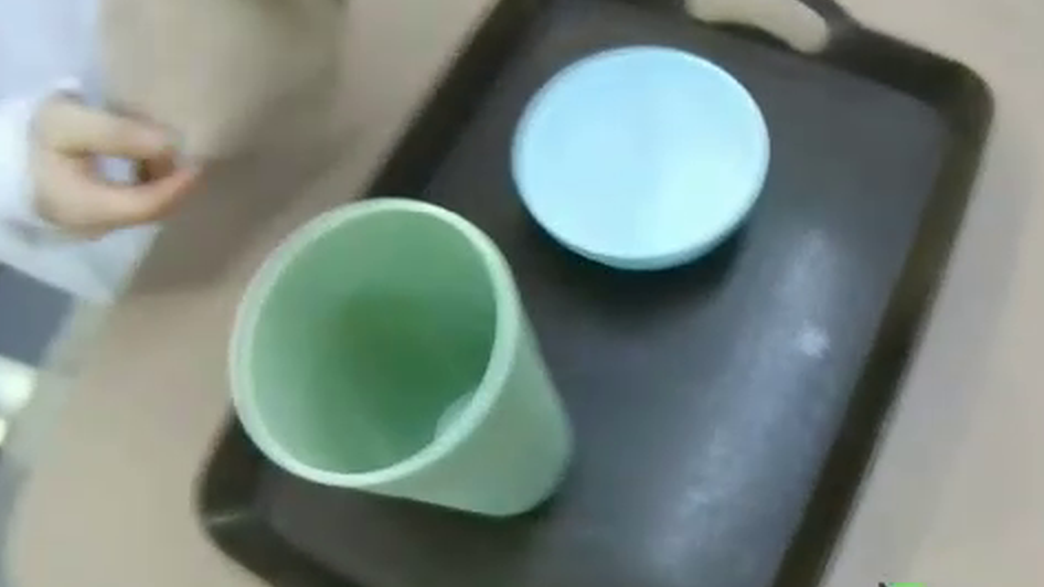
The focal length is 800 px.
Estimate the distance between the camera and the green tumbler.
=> The depth is 12.5 inches.
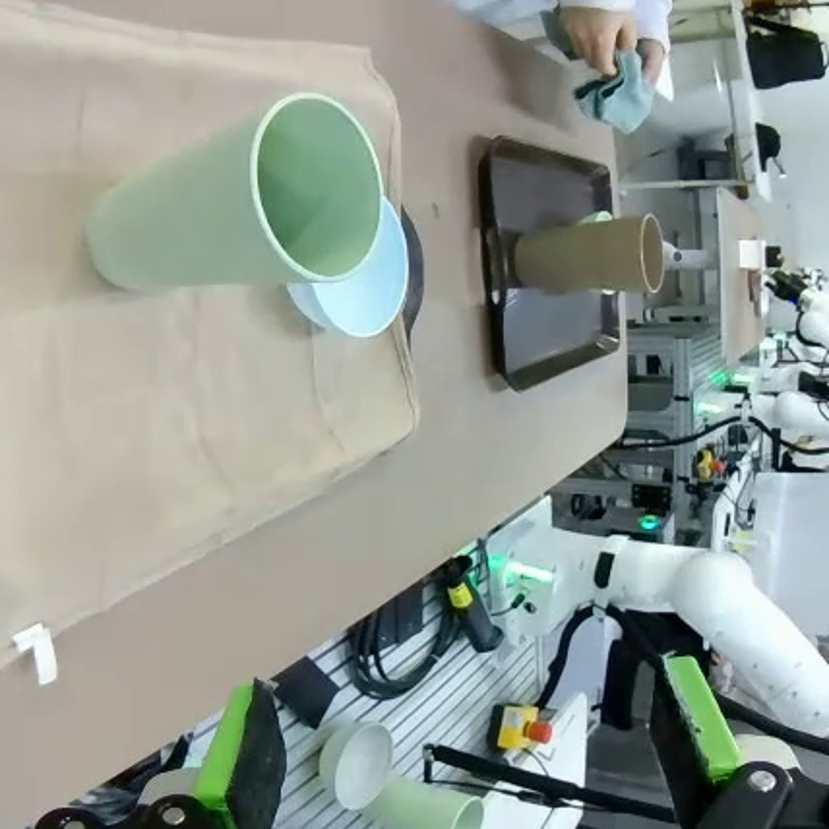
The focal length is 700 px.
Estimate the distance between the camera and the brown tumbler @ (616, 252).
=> The depth is 27.9 inches.
